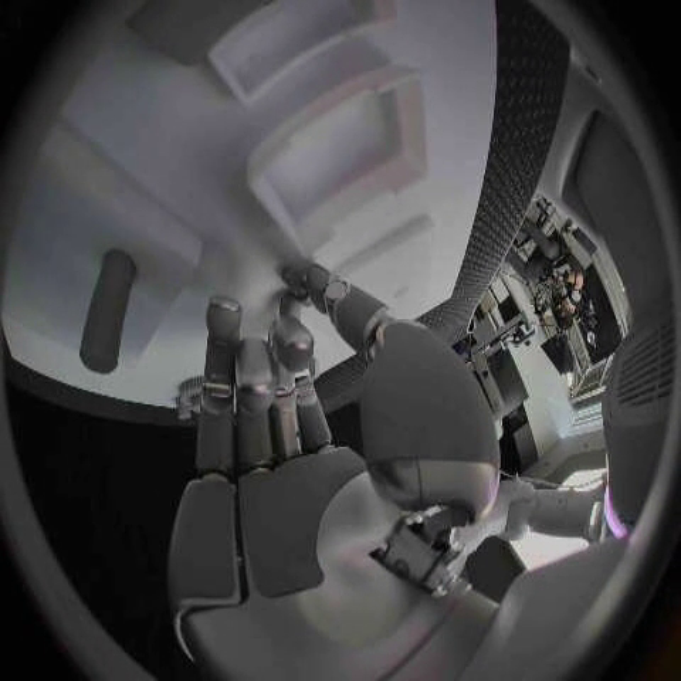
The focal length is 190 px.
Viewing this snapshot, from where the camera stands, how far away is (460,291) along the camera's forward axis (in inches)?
9.96

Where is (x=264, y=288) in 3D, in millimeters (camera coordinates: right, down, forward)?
(-46, -26, 116)

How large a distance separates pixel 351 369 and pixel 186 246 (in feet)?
1.01

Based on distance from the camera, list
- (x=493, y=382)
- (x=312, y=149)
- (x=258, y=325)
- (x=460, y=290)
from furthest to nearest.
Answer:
1. (x=493, y=382)
2. (x=460, y=290)
3. (x=258, y=325)
4. (x=312, y=149)

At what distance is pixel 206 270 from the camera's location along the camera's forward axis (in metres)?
0.09

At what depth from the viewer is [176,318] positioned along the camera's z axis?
10.0 cm

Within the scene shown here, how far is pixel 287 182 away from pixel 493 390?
1366mm

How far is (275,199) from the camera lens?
2.96 inches

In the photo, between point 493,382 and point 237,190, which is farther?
point 493,382

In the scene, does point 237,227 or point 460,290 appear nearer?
point 237,227

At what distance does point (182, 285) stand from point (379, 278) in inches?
5.29

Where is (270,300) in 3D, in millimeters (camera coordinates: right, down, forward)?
(-45, -21, 126)

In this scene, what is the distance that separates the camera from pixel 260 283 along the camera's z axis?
11.1 cm

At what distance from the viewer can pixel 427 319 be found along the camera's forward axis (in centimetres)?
29.8

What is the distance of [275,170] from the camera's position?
6.5cm

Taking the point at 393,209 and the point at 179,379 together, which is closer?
the point at 393,209

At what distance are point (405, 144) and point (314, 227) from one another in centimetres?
5.8

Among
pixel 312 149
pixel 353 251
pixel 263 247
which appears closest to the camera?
pixel 312 149

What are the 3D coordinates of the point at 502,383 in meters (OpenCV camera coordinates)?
(1.096, 0.237, 0.942)

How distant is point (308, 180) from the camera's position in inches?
2.91

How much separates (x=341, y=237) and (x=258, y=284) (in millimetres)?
55

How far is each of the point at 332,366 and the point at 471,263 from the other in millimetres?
230

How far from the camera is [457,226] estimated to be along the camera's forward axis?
0.417ft
